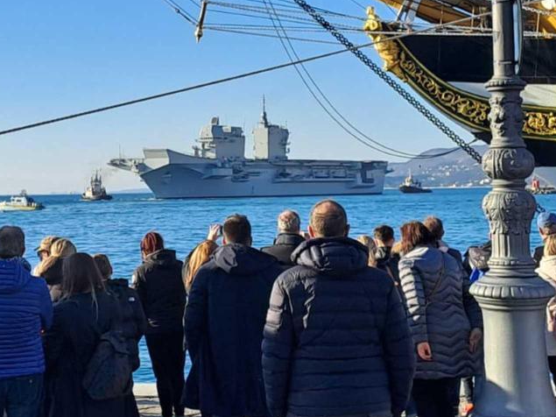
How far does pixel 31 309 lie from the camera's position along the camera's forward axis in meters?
5.06

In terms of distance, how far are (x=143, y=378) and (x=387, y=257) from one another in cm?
720

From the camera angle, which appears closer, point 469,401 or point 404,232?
point 404,232

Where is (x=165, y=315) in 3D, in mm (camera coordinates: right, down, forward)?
(-842, 792, 8242)

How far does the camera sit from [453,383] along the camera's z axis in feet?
22.5

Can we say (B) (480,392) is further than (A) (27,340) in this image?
Yes

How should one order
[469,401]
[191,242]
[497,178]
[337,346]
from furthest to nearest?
[191,242], [469,401], [497,178], [337,346]

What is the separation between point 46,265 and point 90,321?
0.93 metres

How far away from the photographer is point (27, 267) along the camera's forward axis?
16.9 ft

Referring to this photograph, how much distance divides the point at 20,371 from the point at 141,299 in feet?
10.4

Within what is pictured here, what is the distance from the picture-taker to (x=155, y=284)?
8202 mm

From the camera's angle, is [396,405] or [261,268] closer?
[396,405]

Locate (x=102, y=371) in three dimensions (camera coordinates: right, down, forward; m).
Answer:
(-0.83, 0.77, 5.24)

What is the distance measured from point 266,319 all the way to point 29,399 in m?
1.19

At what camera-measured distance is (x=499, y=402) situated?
638cm

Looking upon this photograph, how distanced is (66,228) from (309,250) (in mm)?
73612

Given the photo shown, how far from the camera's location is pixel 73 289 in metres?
5.35

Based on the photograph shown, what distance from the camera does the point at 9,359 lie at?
5.03 meters

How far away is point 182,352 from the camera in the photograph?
8175 mm

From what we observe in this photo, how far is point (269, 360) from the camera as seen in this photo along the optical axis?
4.34 m

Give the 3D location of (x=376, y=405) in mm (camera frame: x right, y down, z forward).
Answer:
(360, 727, 4285)

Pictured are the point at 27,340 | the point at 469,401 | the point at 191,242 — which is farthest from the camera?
the point at 191,242

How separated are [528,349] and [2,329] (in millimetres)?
2989
